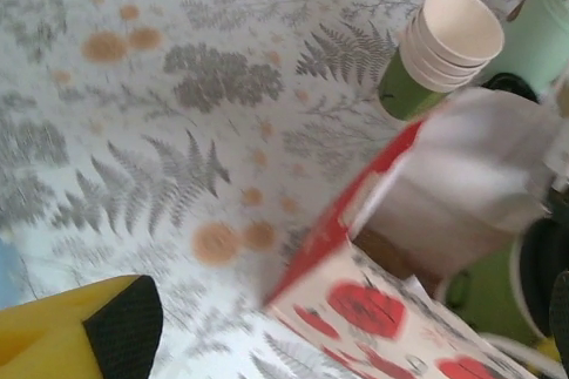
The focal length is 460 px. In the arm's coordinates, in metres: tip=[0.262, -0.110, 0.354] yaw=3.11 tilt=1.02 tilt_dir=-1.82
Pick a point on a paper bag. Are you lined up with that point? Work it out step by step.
Paper bag: at (361, 329)
Going straight down, the gripper lands at: (217, 372)
Gap right in the image ≈ 0.073 m
Gap up in the image ≈ 0.018 m
Image right, in the arm's axes = (cos(yaw), sin(yaw)) = (cos(3.11), sin(3.11)) = (-1.000, 0.032)
Image up, in the arm's axes = (-sin(yaw), cos(yaw)) = (-0.032, -1.000)
Move = gap right · image right + gap up · image up = 0.073 · (-1.000, 0.032) + 0.018 · (-0.032, -1.000) = (-0.074, -0.016) m
Target = tip + move = (0.262, -0.110) + (-0.074, -0.016) = (0.188, -0.126) m
Distance to move = √((-0.074)² + (-0.016)²) = 0.076 m
Lined up (within 0.02 m)? 0.076 ≥ 0.02, so no
